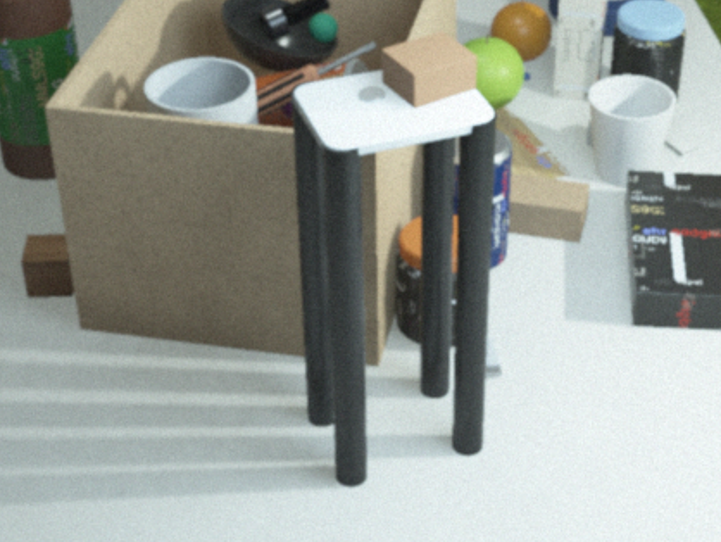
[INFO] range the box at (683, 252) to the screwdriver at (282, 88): 38 cm
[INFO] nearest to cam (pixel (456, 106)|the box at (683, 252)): pixel (456, 106)
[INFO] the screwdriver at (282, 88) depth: 130 cm
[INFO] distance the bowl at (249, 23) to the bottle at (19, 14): 21 cm
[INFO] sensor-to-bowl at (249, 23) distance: 146 cm
